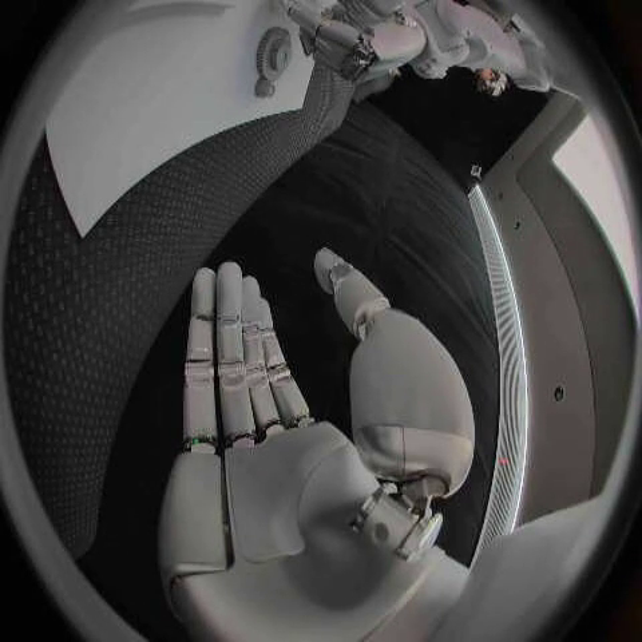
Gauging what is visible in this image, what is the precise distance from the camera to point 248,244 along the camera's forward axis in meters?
0.297

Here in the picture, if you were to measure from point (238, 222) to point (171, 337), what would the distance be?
0.649 ft

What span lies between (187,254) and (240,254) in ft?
0.310

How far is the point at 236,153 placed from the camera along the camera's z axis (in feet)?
0.630

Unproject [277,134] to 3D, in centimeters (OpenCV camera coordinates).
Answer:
(-6.9, -26.6, 25.2)

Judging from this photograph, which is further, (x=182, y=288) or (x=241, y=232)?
(x=241, y=232)

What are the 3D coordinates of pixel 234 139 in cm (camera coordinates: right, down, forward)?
(-10.5, -18.7, 17.4)

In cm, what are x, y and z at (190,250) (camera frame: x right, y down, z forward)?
(-17.5, -7.8, 20.9)

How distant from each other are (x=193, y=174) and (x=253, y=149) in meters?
0.117

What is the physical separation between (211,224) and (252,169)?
10.1 centimetres

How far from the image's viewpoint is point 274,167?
31.8 centimetres

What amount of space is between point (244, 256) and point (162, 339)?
17.3 centimetres

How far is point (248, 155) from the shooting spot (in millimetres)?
219

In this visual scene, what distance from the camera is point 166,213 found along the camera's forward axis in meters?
0.139

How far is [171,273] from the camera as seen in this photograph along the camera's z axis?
0.189m

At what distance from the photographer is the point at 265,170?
0.291 metres

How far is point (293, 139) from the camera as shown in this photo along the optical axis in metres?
0.314

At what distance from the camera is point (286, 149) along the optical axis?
0.313 metres

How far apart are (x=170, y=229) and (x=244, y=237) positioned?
0.150 meters
